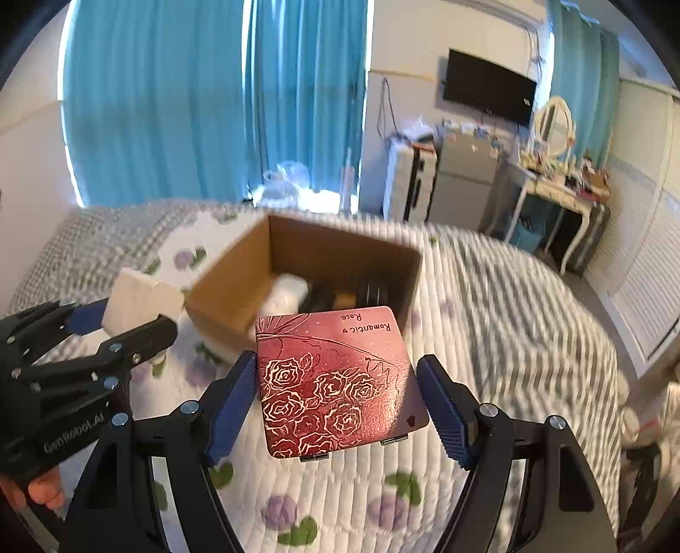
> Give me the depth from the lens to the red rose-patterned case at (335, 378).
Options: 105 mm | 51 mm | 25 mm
105 mm
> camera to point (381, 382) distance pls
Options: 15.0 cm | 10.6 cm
10.6 cm
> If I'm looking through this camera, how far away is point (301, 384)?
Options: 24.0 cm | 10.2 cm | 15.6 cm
10.2 cm
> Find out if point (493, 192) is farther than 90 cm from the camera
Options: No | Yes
Yes
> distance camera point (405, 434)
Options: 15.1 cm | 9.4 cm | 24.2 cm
9.4 cm
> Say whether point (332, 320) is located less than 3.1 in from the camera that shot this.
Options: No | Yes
No
